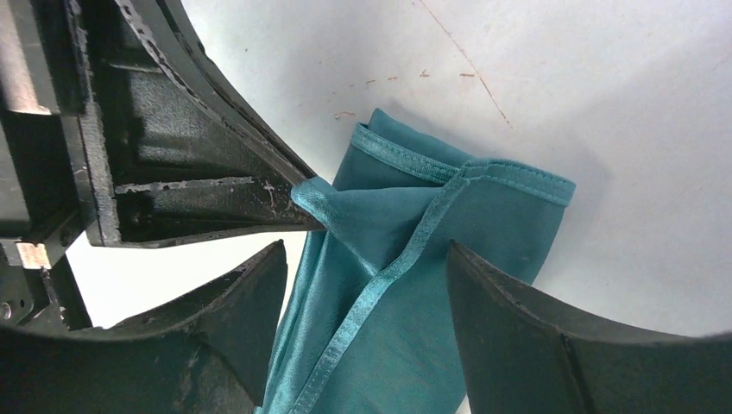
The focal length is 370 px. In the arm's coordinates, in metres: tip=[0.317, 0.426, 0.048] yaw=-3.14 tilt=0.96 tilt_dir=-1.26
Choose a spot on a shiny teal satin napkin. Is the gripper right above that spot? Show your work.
Shiny teal satin napkin: at (367, 360)
Spot straight below the gripper: (365, 249)
Gap right in the picture: about -0.007 m
Gap up in the picture: about -0.052 m
Picture right, in the arm's axes = (cos(yaw), sin(yaw)) = (cos(-3.14), sin(-3.14)) = (-1.000, -0.002)
Picture up, in the arm's axes = (-sin(yaw), cos(yaw)) = (0.002, -1.000)
Move = gap right * picture right + gap up * picture up = -0.007 * (-1.000, -0.002) + (-0.052) * (0.002, -1.000) = (0.007, 0.052) m
Target = tip + move = (0.317, 0.426) + (0.007, 0.052) = (0.324, 0.478) m
Length of the move = sqrt(0.007^2 + 0.052^2) = 0.052 m
Lined up (within 0.02 m)? 0.052 >= 0.02, so no
